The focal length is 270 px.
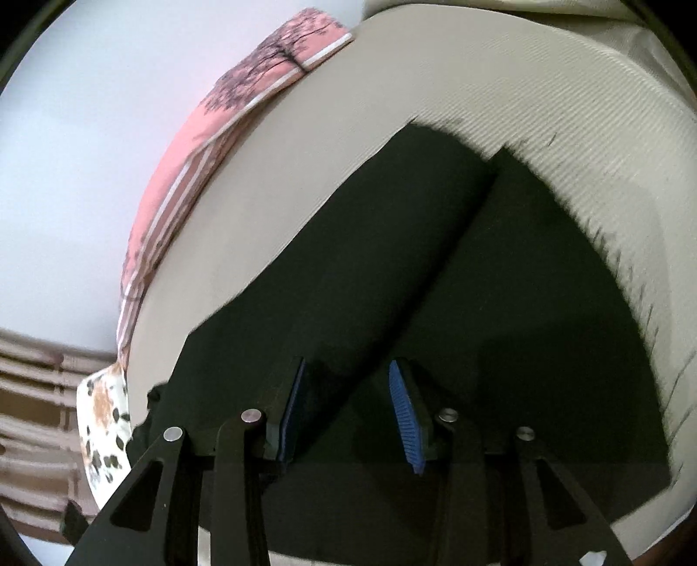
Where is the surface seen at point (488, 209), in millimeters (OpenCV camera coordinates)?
(68, -41, 113)

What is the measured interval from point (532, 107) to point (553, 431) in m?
0.171

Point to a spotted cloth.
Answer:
(104, 427)

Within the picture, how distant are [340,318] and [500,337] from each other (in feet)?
0.243

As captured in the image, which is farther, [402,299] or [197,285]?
[197,285]

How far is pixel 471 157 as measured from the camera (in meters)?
0.113

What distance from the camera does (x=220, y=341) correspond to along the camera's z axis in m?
0.196

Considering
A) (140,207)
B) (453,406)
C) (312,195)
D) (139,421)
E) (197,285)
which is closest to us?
(453,406)

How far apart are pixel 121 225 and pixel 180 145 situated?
396 millimetres

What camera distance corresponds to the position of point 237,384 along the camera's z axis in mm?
173

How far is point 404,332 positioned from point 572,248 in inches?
3.50

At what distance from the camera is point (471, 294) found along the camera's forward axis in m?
0.110

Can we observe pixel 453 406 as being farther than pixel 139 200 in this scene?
No

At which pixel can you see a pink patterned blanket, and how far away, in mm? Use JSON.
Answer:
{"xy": [183, 173], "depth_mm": 320}

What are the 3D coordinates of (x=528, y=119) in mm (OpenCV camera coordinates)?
(105, -102, 105)

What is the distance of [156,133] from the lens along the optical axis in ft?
1.228

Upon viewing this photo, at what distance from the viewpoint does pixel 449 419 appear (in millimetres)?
69

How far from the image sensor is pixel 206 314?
0.265 meters

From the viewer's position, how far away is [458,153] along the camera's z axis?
0.381ft
